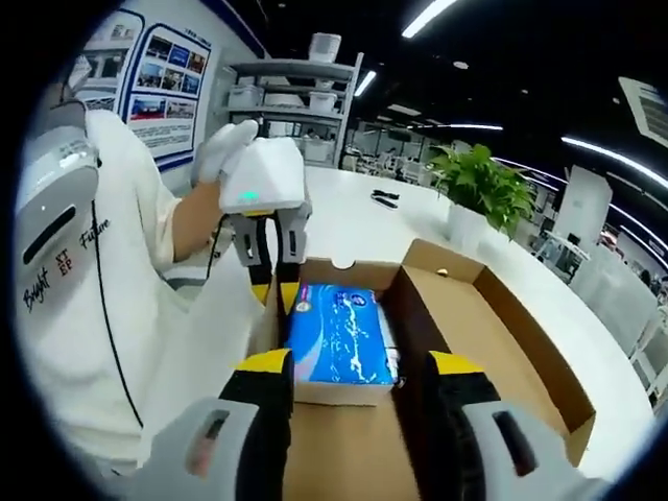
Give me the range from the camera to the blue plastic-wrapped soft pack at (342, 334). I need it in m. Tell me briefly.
About 0.204 meters from the camera.
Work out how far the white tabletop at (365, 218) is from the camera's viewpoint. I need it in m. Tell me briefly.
About 0.706 meters.
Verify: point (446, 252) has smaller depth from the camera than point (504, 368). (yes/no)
no
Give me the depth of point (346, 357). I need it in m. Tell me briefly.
Approximately 0.181 meters.
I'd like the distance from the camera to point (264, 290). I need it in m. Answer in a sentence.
Its depth is about 0.226 meters.
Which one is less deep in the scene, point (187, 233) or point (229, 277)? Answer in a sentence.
The nearer one is point (187, 233).
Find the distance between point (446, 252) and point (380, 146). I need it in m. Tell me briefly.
approx 5.739 meters
